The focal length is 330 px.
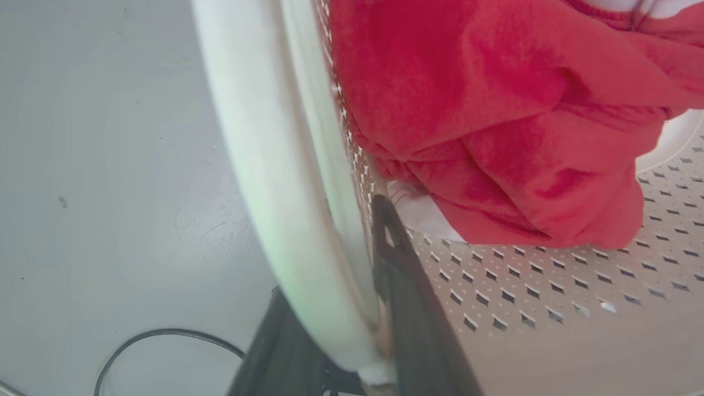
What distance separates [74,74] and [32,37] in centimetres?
6.2

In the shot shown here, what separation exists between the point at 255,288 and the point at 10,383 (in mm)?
400

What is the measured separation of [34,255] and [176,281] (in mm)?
182

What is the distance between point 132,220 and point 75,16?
23.1 cm

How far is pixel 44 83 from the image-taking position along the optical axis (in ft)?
1.172

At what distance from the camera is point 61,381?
0.453 m

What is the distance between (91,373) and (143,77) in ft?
1.328

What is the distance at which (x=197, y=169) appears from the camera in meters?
0.372

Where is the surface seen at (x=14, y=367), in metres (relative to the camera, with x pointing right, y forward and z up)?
(-0.470, 0.447, -0.238)

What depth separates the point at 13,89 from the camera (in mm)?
360

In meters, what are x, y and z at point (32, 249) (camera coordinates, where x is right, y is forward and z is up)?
(-0.397, 0.403, -0.064)

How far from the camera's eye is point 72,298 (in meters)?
0.416

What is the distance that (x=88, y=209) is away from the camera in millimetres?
389

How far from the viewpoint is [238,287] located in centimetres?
41.0

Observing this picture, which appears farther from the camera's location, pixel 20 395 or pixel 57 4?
pixel 20 395

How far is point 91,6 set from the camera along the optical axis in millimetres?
336

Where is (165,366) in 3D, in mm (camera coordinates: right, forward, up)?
(-248, 443, -225)

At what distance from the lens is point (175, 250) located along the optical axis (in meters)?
0.397

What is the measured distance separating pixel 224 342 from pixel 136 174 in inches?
9.29
